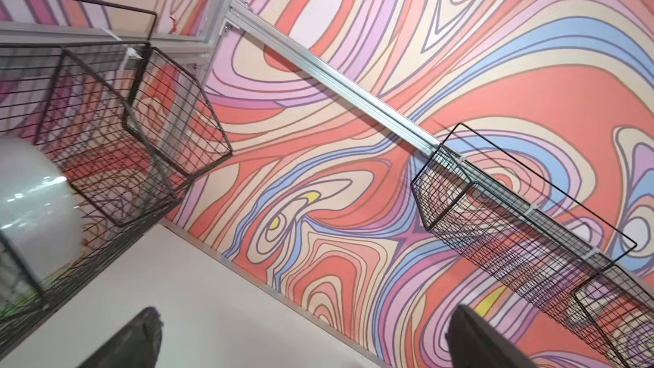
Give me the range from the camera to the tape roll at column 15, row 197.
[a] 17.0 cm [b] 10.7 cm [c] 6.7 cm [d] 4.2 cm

a

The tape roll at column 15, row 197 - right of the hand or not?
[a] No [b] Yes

a

